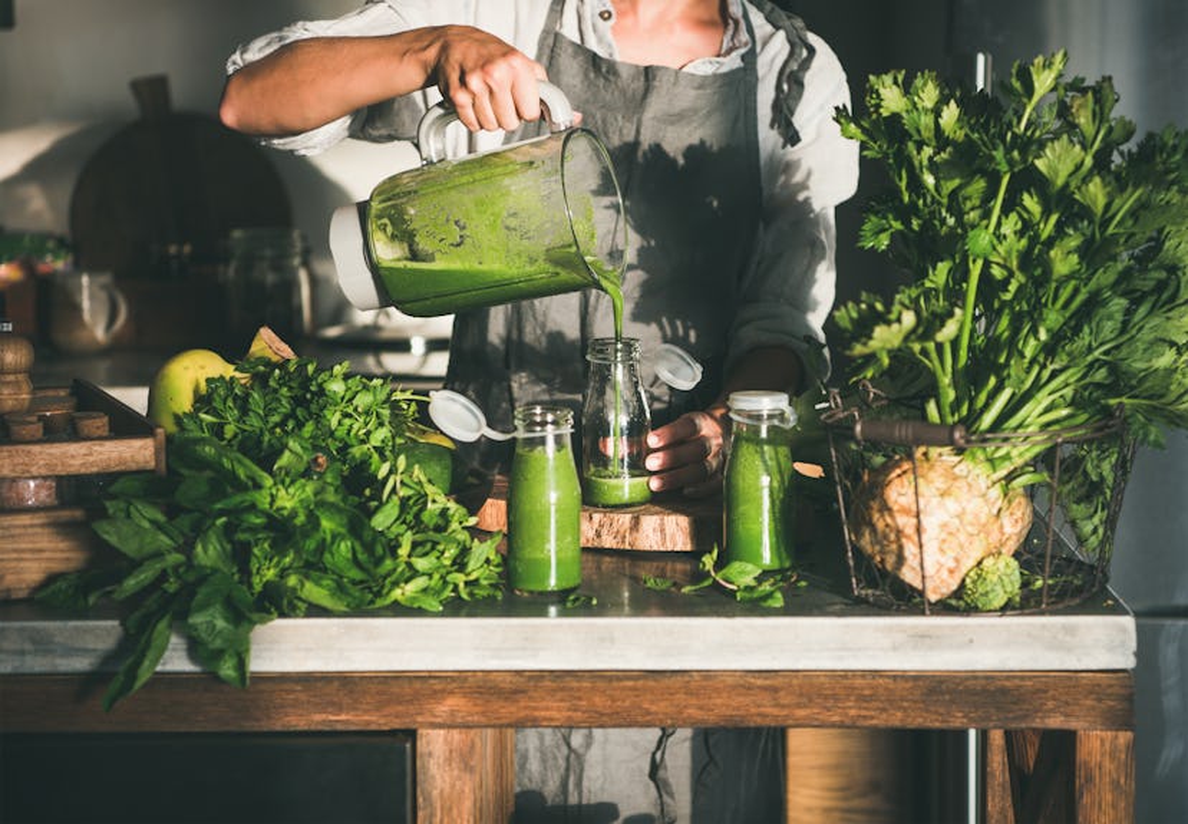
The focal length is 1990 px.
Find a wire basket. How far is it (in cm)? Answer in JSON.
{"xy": [974, 510], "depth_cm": 156.6}
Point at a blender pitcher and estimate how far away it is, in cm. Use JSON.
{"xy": [485, 221], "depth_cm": 173.8}
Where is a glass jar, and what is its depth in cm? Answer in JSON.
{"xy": [544, 504], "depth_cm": 161.5}
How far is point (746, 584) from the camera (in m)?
1.622
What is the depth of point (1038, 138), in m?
1.541
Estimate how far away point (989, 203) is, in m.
1.598
